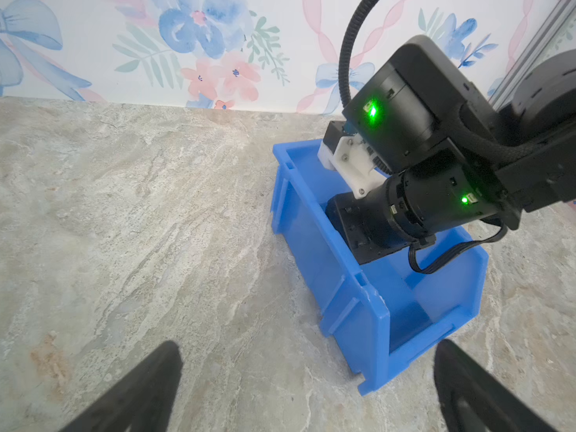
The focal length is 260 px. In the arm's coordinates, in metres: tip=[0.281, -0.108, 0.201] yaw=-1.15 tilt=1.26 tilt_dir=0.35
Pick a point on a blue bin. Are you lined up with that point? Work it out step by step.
Blue bin: at (432, 307)
Where the gripper would land if lowered straight down: (258, 431)
Error right in the image ≈ 0.201 m
Error up in the image ≈ 0.113 m
Image right, in the arm's axes = (cos(yaw), sin(yaw)) = (cos(-1.15), sin(-1.15)) = (0.408, -0.913)
Image up, in the arm's axes = (-sin(yaw), cos(yaw)) = (0.913, 0.408)
Move = error right × image right + error up × image up = 0.201 × (0.408, -0.913) + 0.113 × (0.913, 0.408) = (0.185, -0.137) m
Goal = tip + move = (0.281, -0.108) + (0.185, -0.137) = (0.466, -0.245) m
Length of the move = √(0.185² + (-0.137)²) = 0.230 m
Lined up (within 0.02 m)? 0.230 ≥ 0.02, so no
